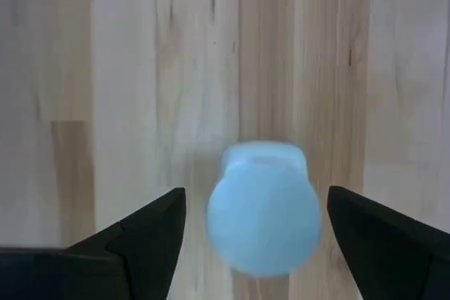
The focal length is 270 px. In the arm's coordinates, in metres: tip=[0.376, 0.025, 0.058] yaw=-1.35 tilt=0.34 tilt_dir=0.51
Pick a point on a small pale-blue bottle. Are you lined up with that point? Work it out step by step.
Small pale-blue bottle: pixel (262, 220)
Spot straight below the gripper: (256, 200)
Offset right in the picture ≈ 0.003 m
Offset up in the picture ≈ -0.002 m
Picture right, in the arm's axes = (cos(yaw), sin(yaw)) = (cos(-1.35), sin(-1.35)) = (0.219, -0.976)
Picture up, in the arm's axes = (-sin(yaw), cos(yaw)) = (0.976, 0.219)
Move = offset right * picture right + offset up * picture up = 0.003 * (0.219, -0.976) + (-0.002) * (0.976, 0.219) = (-0.001, -0.003) m
New position = tip + move = (0.376, 0.025) + (-0.001, -0.003) = (0.375, 0.022) m
Distance to move = sqrt((-0.001)^2 + (-0.003)^2) = 0.003 m
Lined up (within 0.02 m)? 0.003 < 0.02, so yes
